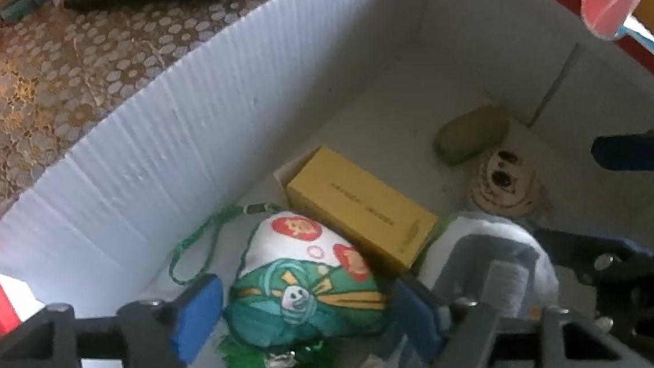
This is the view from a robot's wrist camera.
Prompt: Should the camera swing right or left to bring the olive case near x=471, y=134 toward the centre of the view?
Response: Right.

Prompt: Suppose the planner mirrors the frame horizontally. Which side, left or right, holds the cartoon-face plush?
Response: Left.

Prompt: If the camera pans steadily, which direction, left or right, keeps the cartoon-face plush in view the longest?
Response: Right.

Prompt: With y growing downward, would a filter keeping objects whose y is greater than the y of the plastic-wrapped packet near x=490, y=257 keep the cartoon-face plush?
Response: No.

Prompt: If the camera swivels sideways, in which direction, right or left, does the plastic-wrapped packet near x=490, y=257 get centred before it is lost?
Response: Right.

